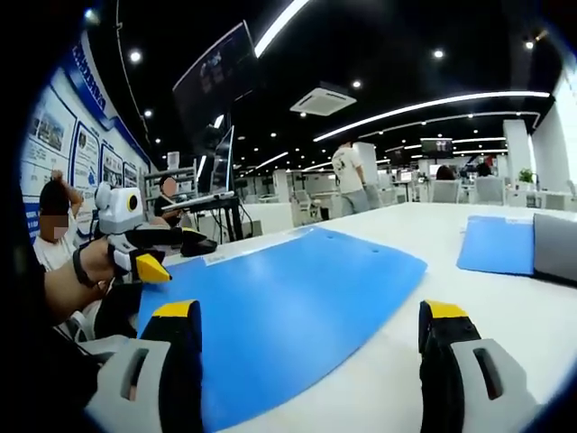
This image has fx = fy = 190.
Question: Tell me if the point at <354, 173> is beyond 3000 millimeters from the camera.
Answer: No.

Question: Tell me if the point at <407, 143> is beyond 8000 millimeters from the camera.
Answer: No.

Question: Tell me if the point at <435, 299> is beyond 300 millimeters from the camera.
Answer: No.

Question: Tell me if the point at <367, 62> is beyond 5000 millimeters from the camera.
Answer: No.

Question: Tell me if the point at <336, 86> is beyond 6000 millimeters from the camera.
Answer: No.

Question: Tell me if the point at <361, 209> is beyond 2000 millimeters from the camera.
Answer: Yes.

